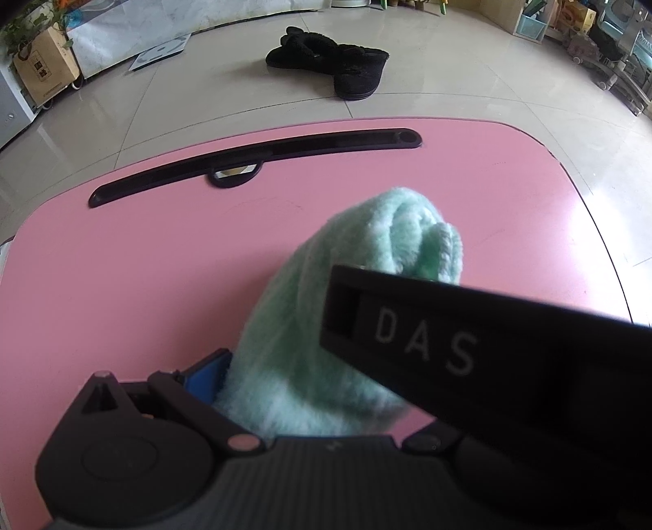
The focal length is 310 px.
Comparing the spot at pixel x=491, y=82 and the spot at pixel x=262, y=197, the more distant object is the spot at pixel x=491, y=82.
The direct distance between the spot at pixel x=364, y=348 and the spot at pixel x=559, y=272 works out to 19 cm.
Between the spot at pixel x=496, y=156 and the spot at pixel x=559, y=272, the lens is nearest to the spot at pixel x=559, y=272.
The real-world distance between the spot at pixel x=203, y=350 and the spot at pixel x=262, y=197 is approximately 11 cm.
The spot at pixel x=135, y=340 has a depth from the camera of 16 cm.
Checking the spot at pixel x=364, y=348 against the spot at pixel x=203, y=350, the farther from the camera turns out to be the spot at pixel x=203, y=350.
